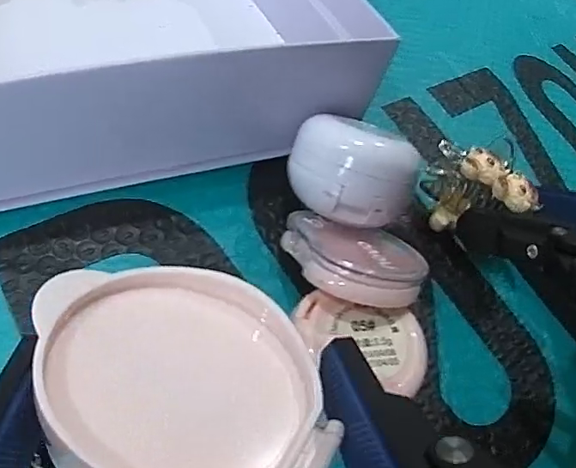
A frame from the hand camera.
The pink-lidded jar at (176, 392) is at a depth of 0.097 meters.
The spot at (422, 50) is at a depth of 0.309 meters.
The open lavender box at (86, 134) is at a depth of 0.162 meters.
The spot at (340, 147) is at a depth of 0.183 meters.
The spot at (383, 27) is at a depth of 0.200 meters.
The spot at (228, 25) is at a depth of 0.264 meters.
